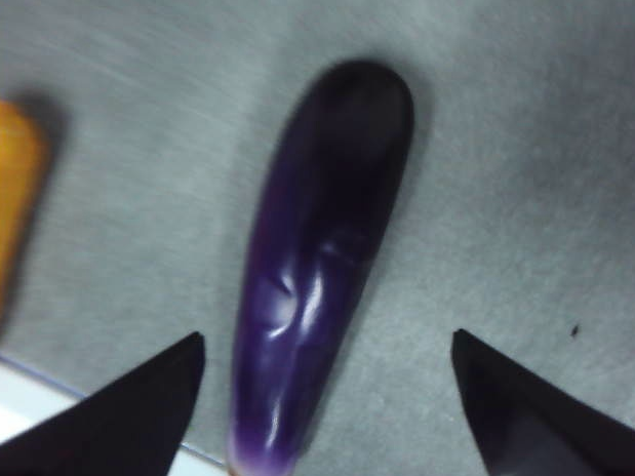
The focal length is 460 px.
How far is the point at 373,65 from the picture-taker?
18.2cm

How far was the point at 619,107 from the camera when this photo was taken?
19.0 centimetres

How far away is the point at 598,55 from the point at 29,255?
0.267 meters

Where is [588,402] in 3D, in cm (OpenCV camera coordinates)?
(12.1, 7.4, 20.6)

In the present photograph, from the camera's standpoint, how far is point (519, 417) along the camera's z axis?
8.7cm

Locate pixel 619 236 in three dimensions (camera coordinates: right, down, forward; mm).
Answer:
(129, -1, 196)

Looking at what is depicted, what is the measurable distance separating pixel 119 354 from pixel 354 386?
0.112m

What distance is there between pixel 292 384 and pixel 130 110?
138mm

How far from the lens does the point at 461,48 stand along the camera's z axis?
0.193 metres

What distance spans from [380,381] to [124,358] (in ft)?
0.398

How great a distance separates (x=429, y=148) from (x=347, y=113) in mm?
50

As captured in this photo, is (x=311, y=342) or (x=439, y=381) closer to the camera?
(x=311, y=342)

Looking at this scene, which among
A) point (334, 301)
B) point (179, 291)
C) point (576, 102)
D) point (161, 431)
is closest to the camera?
point (161, 431)

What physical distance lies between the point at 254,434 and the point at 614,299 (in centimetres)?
16.2

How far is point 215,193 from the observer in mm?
209

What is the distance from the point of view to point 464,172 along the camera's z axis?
7.82 inches

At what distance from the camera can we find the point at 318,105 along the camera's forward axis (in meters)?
0.170

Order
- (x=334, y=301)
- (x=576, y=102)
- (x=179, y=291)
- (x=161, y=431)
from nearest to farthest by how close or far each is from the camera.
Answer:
(x=161, y=431), (x=334, y=301), (x=576, y=102), (x=179, y=291)

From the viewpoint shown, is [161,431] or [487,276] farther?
[487,276]

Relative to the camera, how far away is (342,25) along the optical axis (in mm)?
197

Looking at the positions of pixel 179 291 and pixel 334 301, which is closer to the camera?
pixel 334 301

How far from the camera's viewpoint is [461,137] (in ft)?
0.647

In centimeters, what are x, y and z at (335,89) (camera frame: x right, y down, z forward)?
(0.7, -5.5, 17.0)
